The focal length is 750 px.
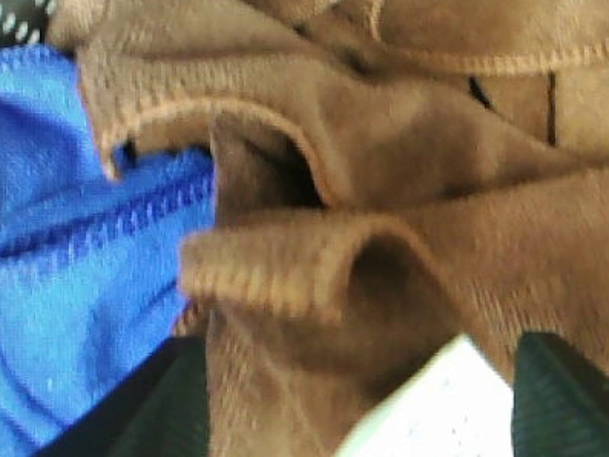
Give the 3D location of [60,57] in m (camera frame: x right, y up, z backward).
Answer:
(-0.057, 0.040, -0.181)

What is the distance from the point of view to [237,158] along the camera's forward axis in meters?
0.17

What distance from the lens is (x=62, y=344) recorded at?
0.552ft

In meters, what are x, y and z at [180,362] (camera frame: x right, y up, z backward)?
(-0.017, -0.018, -0.107)

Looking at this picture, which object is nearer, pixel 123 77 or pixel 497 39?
pixel 123 77

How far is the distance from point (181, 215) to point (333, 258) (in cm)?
5.3

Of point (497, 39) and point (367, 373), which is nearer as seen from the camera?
point (367, 373)

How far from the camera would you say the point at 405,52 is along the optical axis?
0.19 m

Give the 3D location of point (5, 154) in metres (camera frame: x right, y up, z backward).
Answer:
(-0.065, 0.017, -0.172)

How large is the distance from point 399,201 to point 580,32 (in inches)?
2.92

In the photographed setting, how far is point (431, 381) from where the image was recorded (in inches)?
5.59

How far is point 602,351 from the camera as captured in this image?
6.36 inches

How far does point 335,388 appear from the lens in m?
0.15

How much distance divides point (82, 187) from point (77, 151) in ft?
0.04

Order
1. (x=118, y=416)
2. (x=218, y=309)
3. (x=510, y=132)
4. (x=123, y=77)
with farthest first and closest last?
(x=510, y=132)
(x=218, y=309)
(x=123, y=77)
(x=118, y=416)

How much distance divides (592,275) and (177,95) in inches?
3.71

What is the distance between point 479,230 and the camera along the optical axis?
159 mm

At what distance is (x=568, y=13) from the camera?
0.19m

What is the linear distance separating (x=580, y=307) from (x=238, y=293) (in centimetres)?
7.2

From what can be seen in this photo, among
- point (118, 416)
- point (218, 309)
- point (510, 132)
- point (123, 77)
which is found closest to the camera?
point (118, 416)

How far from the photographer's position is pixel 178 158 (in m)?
0.18

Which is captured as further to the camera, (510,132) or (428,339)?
(510,132)

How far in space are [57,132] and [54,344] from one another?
50 mm
